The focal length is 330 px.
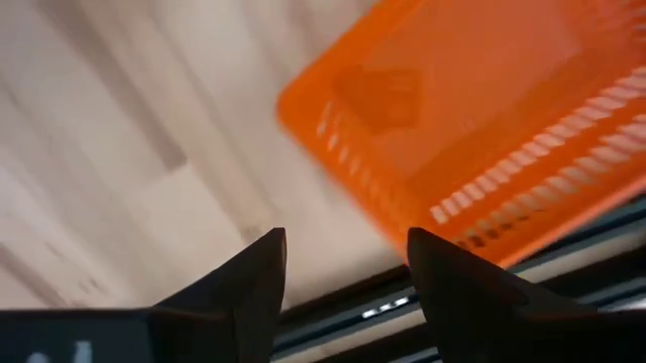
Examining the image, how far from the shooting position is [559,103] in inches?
6.67

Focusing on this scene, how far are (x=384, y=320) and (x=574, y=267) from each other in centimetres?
12.9

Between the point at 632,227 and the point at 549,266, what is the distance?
0.050 metres

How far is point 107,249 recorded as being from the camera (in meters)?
0.200

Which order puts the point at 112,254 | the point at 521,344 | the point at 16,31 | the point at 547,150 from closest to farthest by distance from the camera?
1. the point at 521,344
2. the point at 16,31
3. the point at 547,150
4. the point at 112,254

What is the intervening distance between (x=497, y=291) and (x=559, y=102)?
0.502 feet

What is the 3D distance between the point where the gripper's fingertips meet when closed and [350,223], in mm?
87

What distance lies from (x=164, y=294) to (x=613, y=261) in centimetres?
29.2

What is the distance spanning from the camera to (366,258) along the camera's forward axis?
206mm

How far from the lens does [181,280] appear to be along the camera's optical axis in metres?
0.210

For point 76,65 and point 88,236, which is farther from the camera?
point 88,236

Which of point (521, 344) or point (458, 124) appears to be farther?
point (458, 124)

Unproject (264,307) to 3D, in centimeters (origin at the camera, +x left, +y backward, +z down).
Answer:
(1.3, -7.7, 2.9)

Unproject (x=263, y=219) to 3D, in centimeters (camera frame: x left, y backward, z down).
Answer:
(3.2, -19.3, 2.1)

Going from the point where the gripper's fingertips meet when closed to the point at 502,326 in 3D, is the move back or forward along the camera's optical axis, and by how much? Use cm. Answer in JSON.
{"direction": "back", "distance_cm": 4.8}

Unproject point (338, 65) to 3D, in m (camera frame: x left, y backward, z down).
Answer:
(-0.010, -0.160, -0.058)

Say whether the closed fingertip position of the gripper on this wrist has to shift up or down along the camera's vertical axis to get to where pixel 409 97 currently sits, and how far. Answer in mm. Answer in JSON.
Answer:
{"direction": "up", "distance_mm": 63}

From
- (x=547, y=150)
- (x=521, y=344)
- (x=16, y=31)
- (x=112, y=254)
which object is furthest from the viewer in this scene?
(x=112, y=254)

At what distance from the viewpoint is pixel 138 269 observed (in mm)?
206

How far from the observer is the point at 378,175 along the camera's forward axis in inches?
7.08

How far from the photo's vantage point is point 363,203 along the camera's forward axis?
17.5 centimetres

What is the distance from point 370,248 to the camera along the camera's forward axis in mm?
203

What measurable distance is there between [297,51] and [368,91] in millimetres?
40

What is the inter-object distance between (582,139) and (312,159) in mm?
148

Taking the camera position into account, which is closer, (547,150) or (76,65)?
(76,65)

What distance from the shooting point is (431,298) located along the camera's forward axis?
3.49 inches

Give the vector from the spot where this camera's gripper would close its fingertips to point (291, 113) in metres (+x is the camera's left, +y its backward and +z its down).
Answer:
(0.025, -0.059, -0.055)
